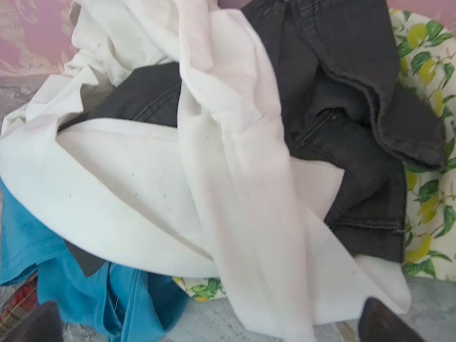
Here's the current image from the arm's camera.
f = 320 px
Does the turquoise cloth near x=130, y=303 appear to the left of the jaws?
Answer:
yep
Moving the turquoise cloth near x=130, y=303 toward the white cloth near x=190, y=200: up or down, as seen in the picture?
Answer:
up
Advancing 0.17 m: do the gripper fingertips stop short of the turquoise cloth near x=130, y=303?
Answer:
nope
